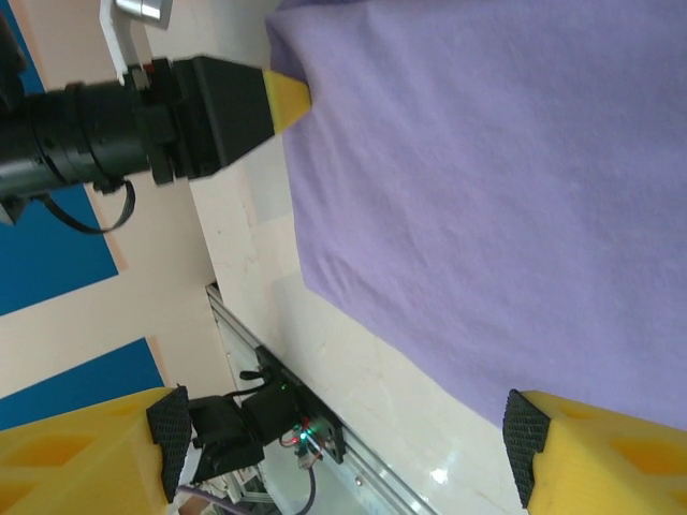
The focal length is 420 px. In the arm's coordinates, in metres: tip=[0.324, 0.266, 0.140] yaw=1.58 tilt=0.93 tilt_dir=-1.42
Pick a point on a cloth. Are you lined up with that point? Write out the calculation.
Cloth: at (487, 155)
Going straight down, the gripper lands at: (613, 237)
Gap right in the image: about -0.060 m
Gap up in the image: about 0.016 m
Image right, in the arm's axes = (cos(yaw), sin(yaw)) = (cos(1.58), sin(1.58)) = (-0.009, 1.000)
Image up, in the arm's axes = (-sin(yaw), cos(yaw)) = (-1.000, -0.009)
Move = gap right * image right + gap up * image up = -0.060 * (-0.009, 1.000) + 0.016 * (-1.000, -0.009) = (-0.015, -0.060) m
New position = tip + move = (0.324, 0.266) + (-0.015, -0.060) = (0.309, 0.206) m
Length of the move = sqrt((-0.015)^2 + (-0.060)^2) = 0.062 m
Lined up (within 0.02 m)? 0.062 >= 0.02, so no
